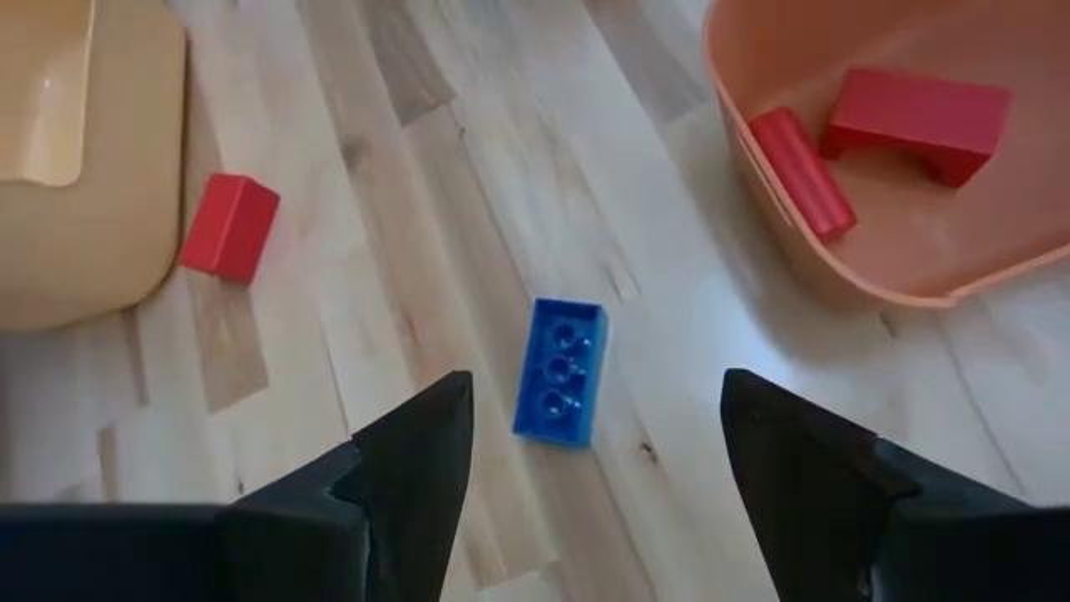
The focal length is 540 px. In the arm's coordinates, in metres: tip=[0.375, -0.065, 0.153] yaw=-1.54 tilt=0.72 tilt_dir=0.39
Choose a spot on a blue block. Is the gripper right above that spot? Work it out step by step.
Blue block: pixel (570, 325)
Going straight down, the gripper lands at: (664, 442)
Gap right in the picture ≈ -0.037 m
Gap up in the picture ≈ 0.051 m
Picture right, in the arm's axes = (cos(yaw), sin(yaw)) = (cos(-1.54), sin(-1.54)) = (0.031, -1.000)
Picture up, in the arm's axes = (-sin(yaw), cos(yaw)) = (1.000, 0.031)
Move = gap right × picture right + gap up × picture up = -0.037 × (0.031, -1.000) + 0.051 × (1.000, 0.031) = (0.050, 0.039) m
Goal = tip + move = (0.375, -0.065) + (0.050, 0.039) = (0.425, -0.026) m
Length of the move = √(0.050² + 0.039²) = 0.063 m
Lined up (within 0.02 m)? 0.063 ≥ 0.02, so no
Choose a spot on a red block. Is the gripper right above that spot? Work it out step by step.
Red block: pixel (239, 203)
Going straight down, the gripper lands at: (664, 442)
Gap right in the picture ≈ -0.239 m
Gap up in the picture ≈ 0.141 m
Picture right, in the arm's axes = (cos(yaw), sin(yaw)) = (cos(-1.54), sin(-1.54)) = (0.031, -1.000)
Picture up, in the arm's axes = (-sin(yaw), cos(yaw)) = (1.000, 0.031)
Move = gap right × picture right + gap up × picture up = -0.239 × (0.031, -1.000) + 0.141 × (1.000, 0.031) = (0.134, 0.243) m
Goal = tip + move = (0.375, -0.065) + (0.134, 0.243) = (0.509, 0.178) m
Length of the move = √(0.134² + 0.243²) = 0.277 m
Lined up (within 0.02 m)? 0.277 ≥ 0.02, so no
